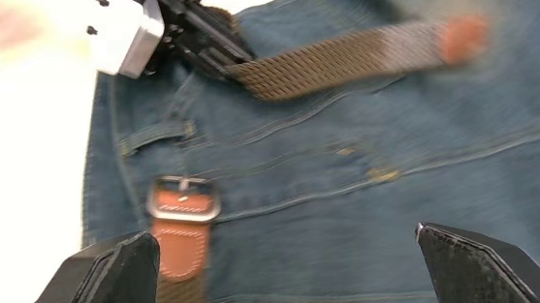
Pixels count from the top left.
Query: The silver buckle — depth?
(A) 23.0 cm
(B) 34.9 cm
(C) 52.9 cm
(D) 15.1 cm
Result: A
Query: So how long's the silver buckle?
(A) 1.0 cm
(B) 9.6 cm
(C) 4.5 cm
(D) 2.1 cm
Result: C
